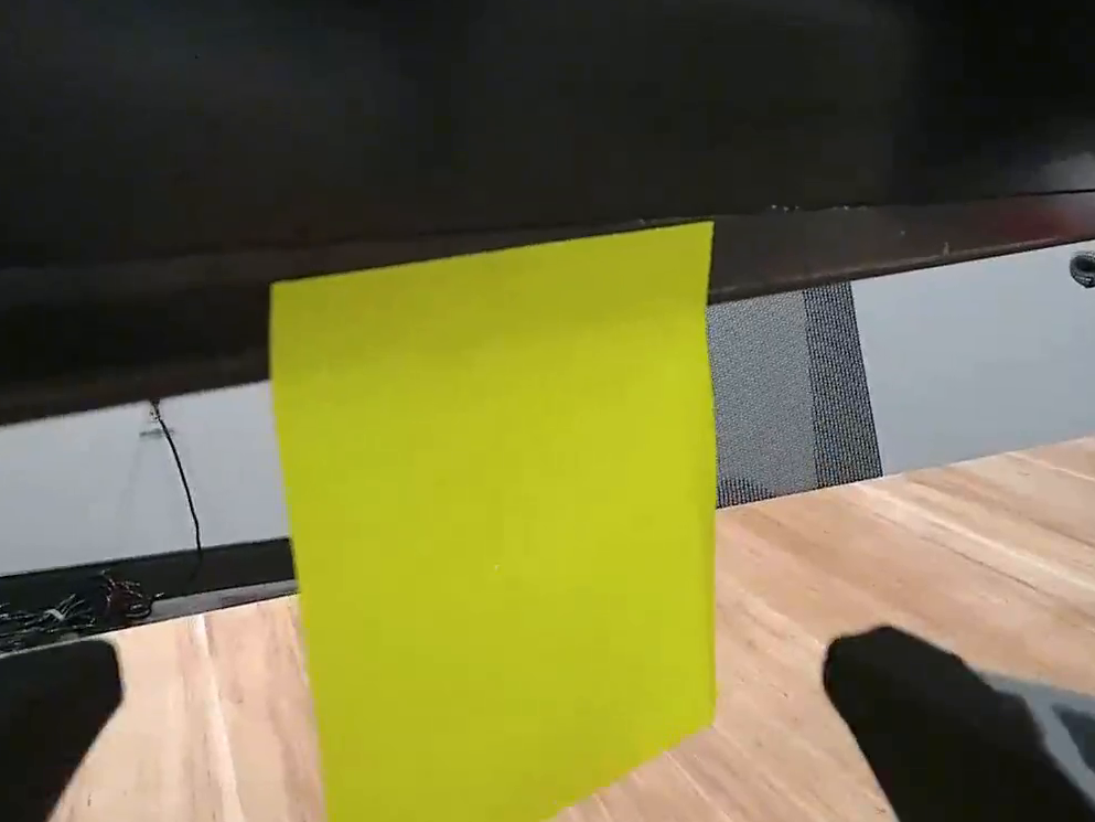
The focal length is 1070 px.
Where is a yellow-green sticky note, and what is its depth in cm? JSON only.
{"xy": [491, 422], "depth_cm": 13.4}
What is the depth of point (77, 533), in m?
2.300
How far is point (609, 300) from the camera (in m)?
0.145
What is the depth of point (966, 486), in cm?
73.8
